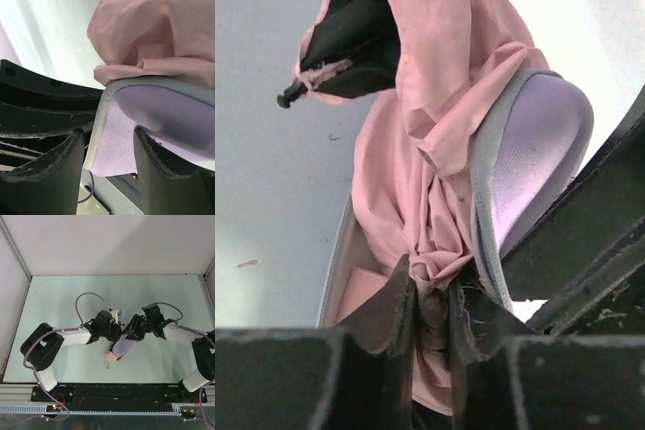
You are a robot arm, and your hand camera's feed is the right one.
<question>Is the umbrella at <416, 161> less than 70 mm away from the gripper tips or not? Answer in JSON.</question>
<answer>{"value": true}</answer>
